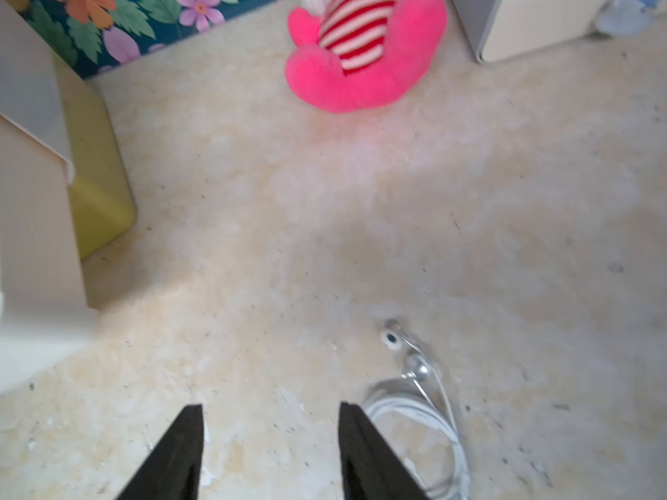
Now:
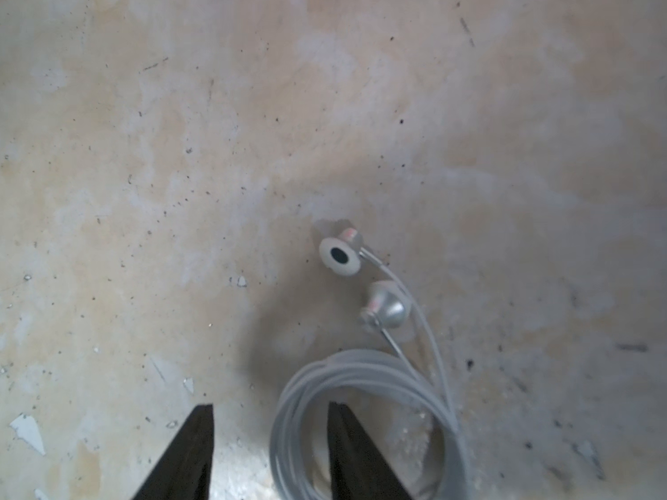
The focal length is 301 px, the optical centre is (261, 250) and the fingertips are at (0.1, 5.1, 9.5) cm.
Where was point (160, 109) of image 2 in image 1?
[291, 250]
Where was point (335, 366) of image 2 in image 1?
[388, 400]
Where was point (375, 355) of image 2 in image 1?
[411, 396]
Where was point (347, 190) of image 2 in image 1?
[394, 303]
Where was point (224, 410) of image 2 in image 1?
[322, 424]
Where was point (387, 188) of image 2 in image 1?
[417, 304]
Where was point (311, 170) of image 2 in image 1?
[374, 290]
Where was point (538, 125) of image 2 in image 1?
[498, 279]
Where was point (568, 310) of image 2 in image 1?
[522, 382]
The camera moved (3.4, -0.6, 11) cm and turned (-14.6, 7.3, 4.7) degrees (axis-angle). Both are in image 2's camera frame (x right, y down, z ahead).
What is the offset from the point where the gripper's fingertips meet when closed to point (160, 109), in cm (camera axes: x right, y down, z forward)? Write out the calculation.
Same point in image 1: (291, 250)
Lens distortion: small
Corrected for the turn = (291, 250) rotated by (14.6, -7.3, -4.7) degrees = (249, 171)
Shift in x = 249 - 160 = 89 px
Pixels from centre = 249 - 261 = -12 px
Depth = (focal length * move right - pixels from centre * move ahead) / shift = (301 * 3.4 - (-12) * 11) / 89 = (1023.4 - (-132)) / 89 = 1155.4 / 89 = 13.0 cm
Right of the camera ~ -4.4 cm
Down from the camera ~ -5.7 cm
Offset = (right, down, depth) - fingertips = (-4.4, -5.7, 13.0) - (0.1, 5.1, 9.5) = (-4.5, -10.8, 3.5) cm
Between the fingers? no
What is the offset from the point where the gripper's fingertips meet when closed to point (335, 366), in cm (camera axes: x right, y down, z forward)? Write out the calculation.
Same point in image 1: (388, 400)
Lens distortion: small, but non-square pixels can throw off triangulation
Depth ~ 10.6 cm
Right of the camera ~ 2.6 cm
Down from the camera ~ 3.8 cm
Offset = (right, down, depth) - fingertips = (2.6, 3.8, 10.6) - (0.1, 5.1, 9.5) = (2.5, -1.3, 1.1) cm
Between the fingers? no
